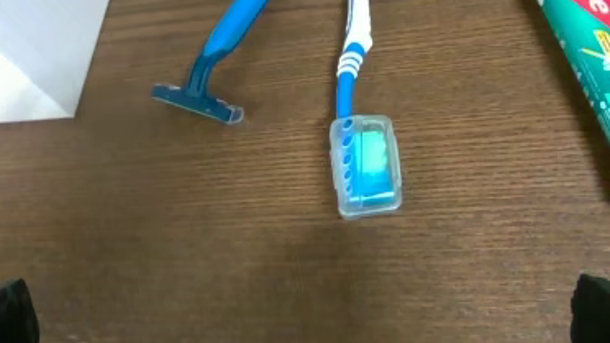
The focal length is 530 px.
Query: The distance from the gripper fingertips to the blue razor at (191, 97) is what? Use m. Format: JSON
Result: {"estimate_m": 0.148}
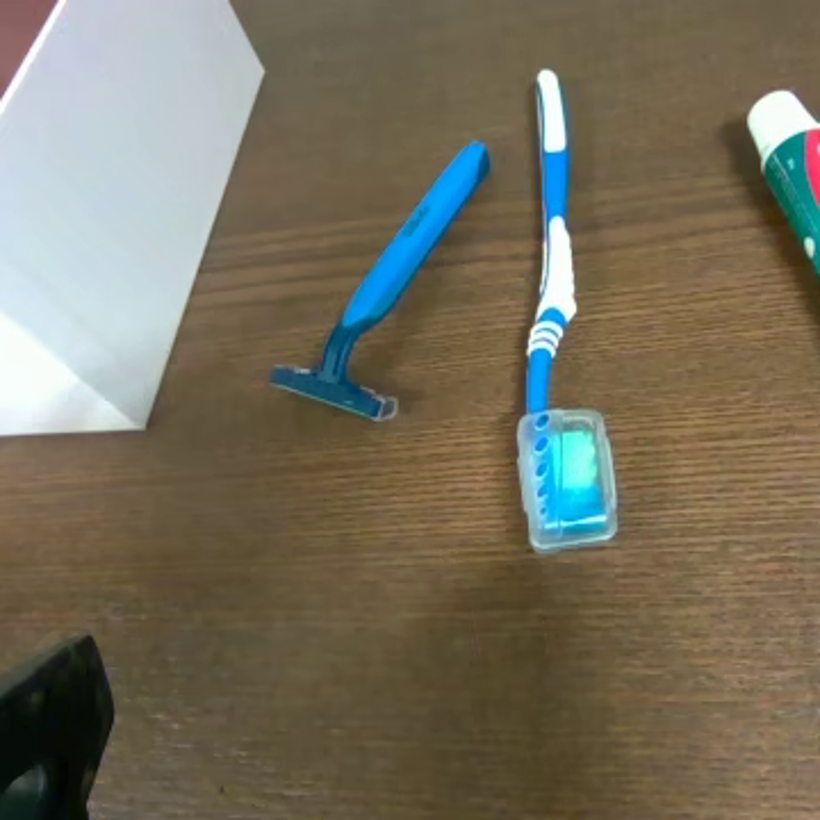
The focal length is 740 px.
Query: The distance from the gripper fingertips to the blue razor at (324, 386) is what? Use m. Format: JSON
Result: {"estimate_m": 0.149}
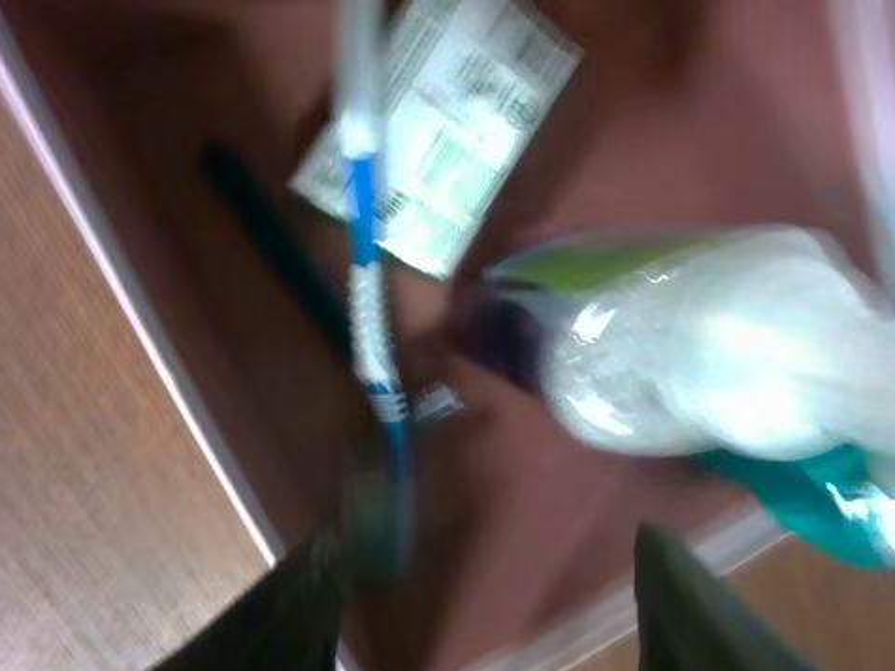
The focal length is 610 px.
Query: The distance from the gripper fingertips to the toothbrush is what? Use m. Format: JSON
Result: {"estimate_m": 0.164}
